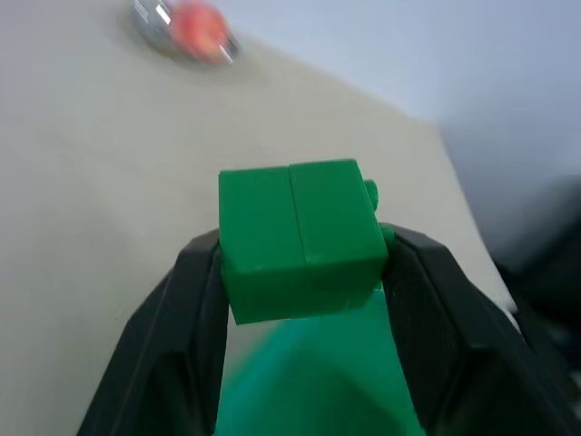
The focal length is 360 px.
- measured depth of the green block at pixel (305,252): 84 mm
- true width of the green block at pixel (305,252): 38 mm
